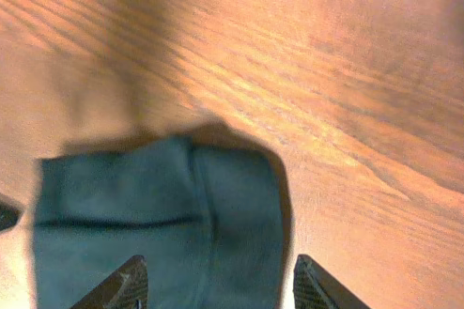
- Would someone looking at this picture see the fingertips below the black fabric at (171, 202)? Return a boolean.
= true
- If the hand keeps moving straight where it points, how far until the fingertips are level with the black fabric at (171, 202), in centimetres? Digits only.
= 16.5
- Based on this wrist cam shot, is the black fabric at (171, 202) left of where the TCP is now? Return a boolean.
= true
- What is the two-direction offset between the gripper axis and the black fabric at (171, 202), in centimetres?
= left by 4.5 / down by 7.1
